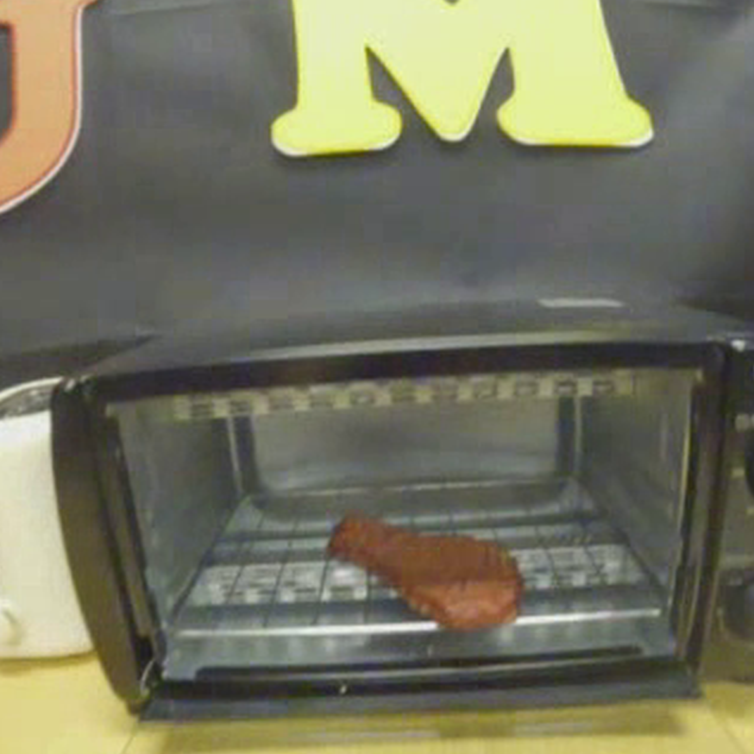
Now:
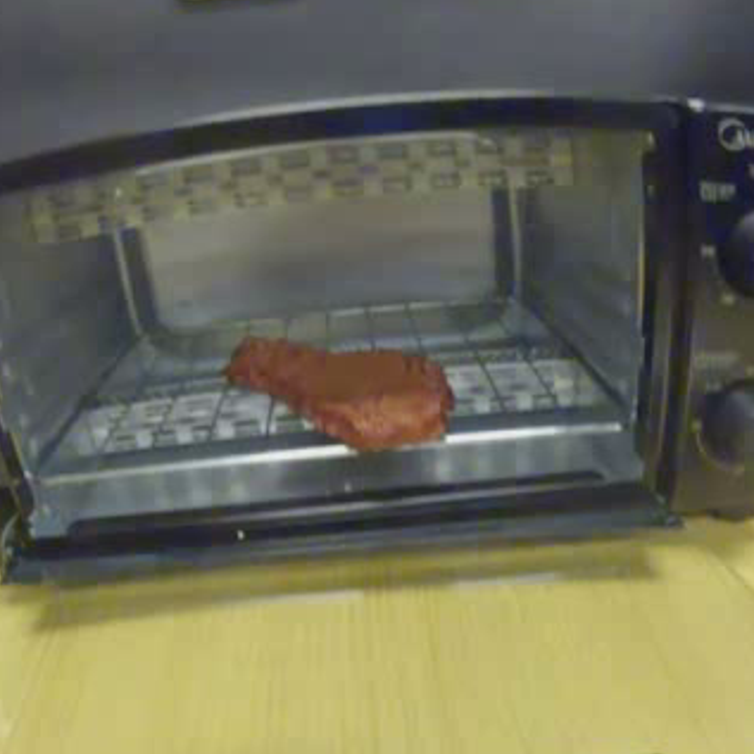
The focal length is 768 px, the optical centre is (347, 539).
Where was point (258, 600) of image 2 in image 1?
[353, 743]
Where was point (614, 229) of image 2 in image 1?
[663, 444]
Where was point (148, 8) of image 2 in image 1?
[252, 160]
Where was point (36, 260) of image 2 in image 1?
[174, 435]
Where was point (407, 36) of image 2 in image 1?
[487, 204]
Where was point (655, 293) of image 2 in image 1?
[693, 504]
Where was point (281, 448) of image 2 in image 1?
[381, 619]
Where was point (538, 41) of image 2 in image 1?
[605, 207]
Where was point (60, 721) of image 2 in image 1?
out of view
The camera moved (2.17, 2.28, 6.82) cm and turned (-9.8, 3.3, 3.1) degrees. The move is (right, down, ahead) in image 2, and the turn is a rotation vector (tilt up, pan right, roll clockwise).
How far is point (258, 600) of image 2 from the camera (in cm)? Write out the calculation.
In image 1: (353, 743)
Lens distortion: too large to triangulate
Depth by eye ≈ 30.4 cm
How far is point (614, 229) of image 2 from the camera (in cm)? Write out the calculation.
In image 1: (663, 444)
Lens distortion: too large to triangulate
Depth by eye ≈ 27.1 cm
